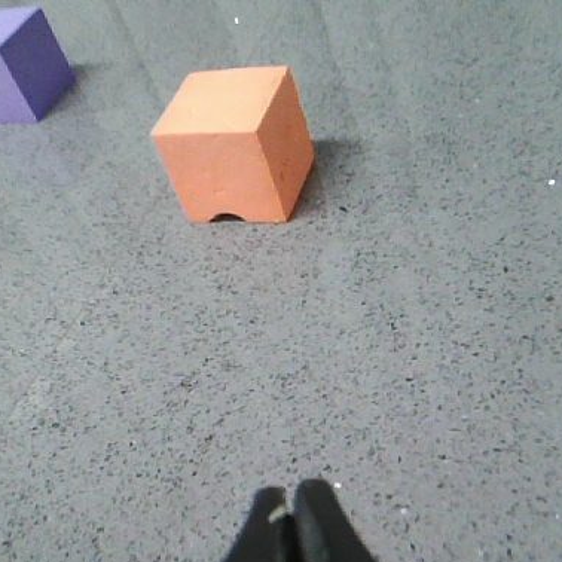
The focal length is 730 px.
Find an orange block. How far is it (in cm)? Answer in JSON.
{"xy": [232, 140], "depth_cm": 37.1}
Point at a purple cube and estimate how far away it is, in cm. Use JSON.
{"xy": [5, 60], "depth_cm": 52.3}
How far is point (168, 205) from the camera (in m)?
0.444
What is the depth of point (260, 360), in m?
0.342
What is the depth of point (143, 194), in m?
0.459
